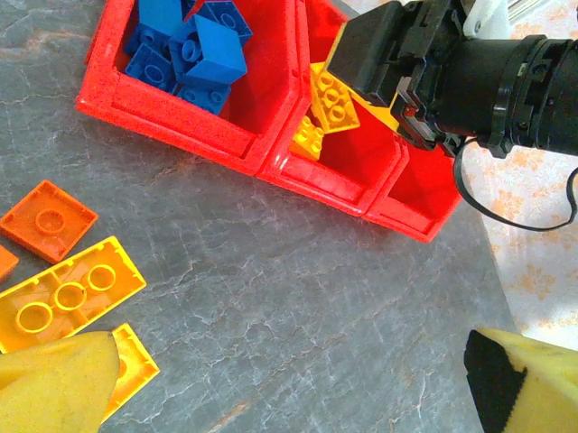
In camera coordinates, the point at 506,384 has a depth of 0.076 m.
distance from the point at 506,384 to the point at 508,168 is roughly 0.686 m
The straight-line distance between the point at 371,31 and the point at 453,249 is 0.381 m.
